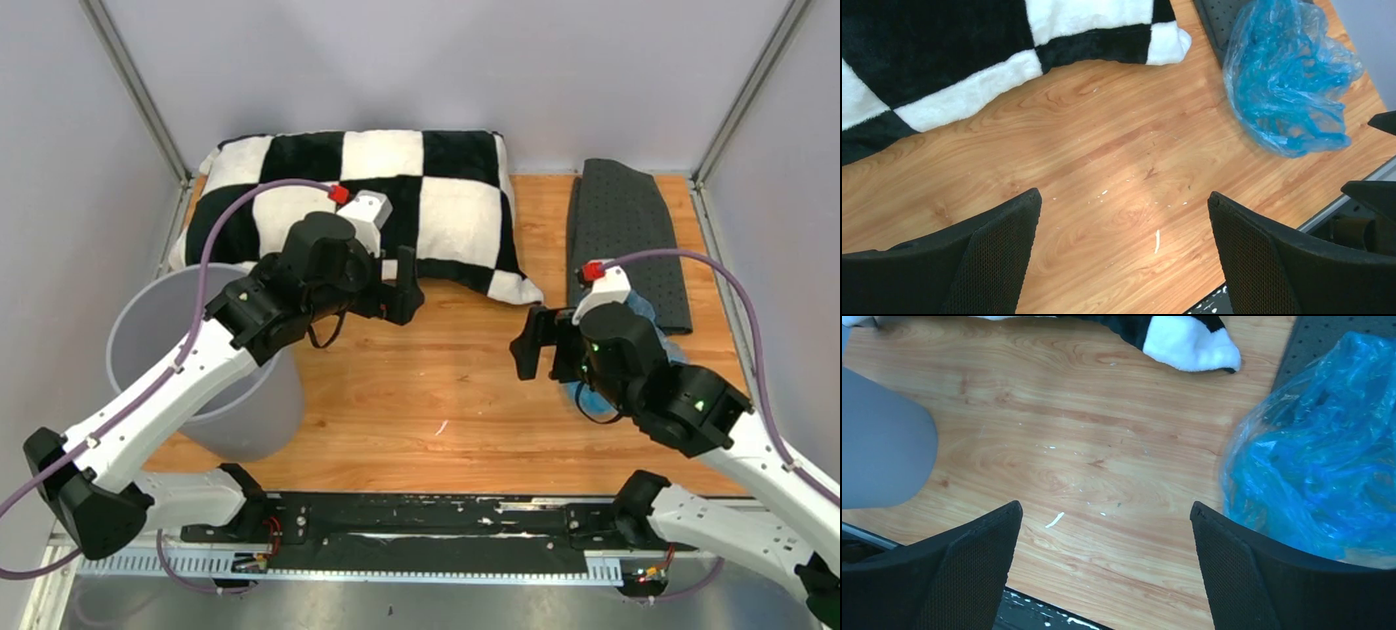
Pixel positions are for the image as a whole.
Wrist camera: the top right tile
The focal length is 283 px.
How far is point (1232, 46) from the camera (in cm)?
43.8
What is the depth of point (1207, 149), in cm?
45.6
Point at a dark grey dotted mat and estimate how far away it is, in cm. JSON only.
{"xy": [1221, 17], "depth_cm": 45.7}
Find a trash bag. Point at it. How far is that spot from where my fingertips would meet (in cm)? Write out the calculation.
Where the fingertips would meet: at (1122, 195), depth ≈ 14.9 cm
Trash bag: at (1289, 78), depth ≈ 44.8 cm
Ahead = object depth - fingertip depth = 44.8 - 14.9 = 29.9 cm
Right of the fingertips ≈ 26.7 cm
Down from the fingertips ≈ -14.8 cm
Distance = √(ahead² + right² + down²) = √(29.9² + 26.7² + (-14.8)²) = 42.7 cm
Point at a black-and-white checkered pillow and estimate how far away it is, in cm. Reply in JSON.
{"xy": [940, 58], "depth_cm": 25.1}
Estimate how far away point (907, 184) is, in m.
0.349
